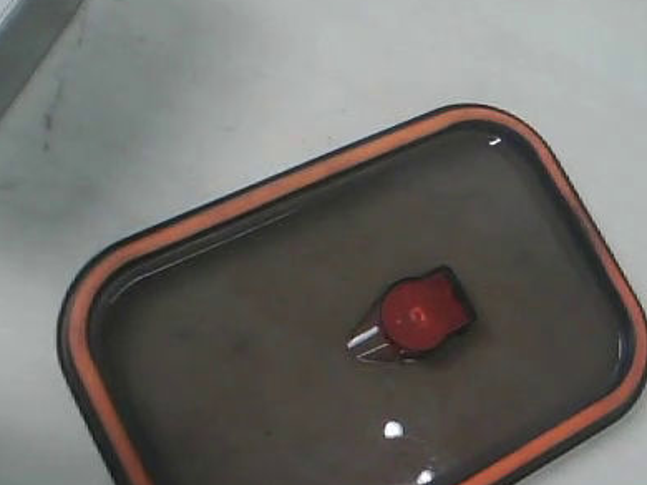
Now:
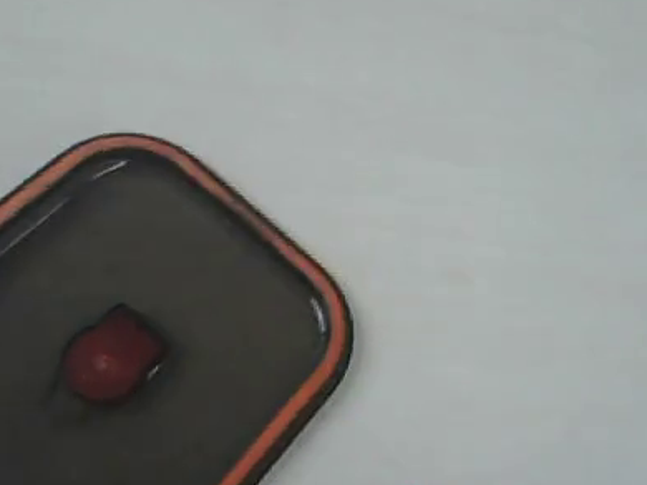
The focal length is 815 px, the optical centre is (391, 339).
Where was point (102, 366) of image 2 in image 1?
[414, 317]
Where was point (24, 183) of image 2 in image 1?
[399, 126]
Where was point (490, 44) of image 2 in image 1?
out of view
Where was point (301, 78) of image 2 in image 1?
out of view
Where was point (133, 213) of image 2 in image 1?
[481, 186]
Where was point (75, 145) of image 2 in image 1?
[452, 106]
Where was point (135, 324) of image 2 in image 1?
[454, 291]
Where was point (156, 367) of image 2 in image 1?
[457, 338]
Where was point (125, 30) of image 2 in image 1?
[524, 12]
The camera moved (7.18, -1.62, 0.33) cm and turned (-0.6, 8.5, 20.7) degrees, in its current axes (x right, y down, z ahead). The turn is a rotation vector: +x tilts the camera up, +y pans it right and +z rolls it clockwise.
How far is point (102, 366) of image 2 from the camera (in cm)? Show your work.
In image 1: (414, 317)
Lens distortion: small
Without the rotation = (414, 317) rotated by (0.6, -8.5, -20.7) degrees = (284, 323)
Parallax in x = 284 - 102 = 182 px
Pixels from centre = 284 - 391 = -107 px
Depth = (focal length * move right - pixels from centre * move ahead) / parallax = (815 * 7.18 - (-107) * 0.33) / 182 = (5851.7 - (-35.31)) / 182 = 5887.01 / 182 = 32.3 cm
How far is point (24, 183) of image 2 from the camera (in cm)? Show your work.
In image 1: (399, 126)
Lens distortion: small
Without the rotation = (399, 126) rotated by (0.6, -8.5, -20.7) degrees = (201, 146)
Parallax in x = 201 - 24 = 177 px
Pixels from centre = 201 - 391 = -190 px
Depth = (focal length * move right - pixels from centre * move ahead) / parallax = (815 * 7.18 - (-190) * 0.33) / 177 = (5851.7 - (-62.7)) / 177 = 5914.4 / 177 = 33.4 cm
